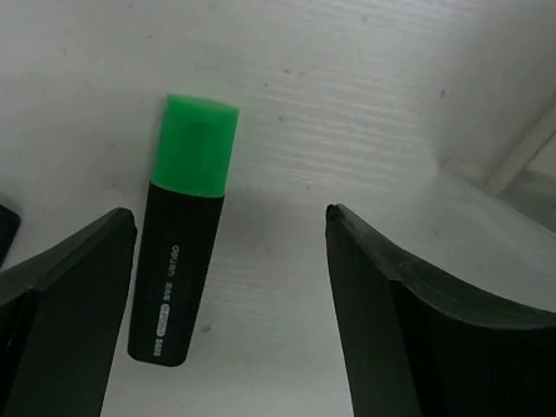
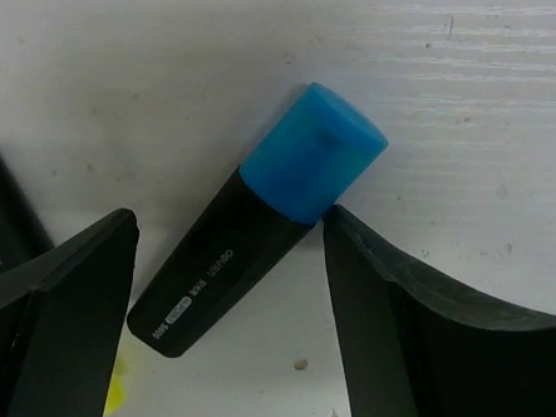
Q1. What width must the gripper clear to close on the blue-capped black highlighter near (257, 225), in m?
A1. The blue-capped black highlighter near (257, 225) is roughly 0.026 m across.

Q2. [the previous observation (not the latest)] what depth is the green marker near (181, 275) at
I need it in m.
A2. Looking through the camera, the green marker near (181, 275) is about 0.181 m away.

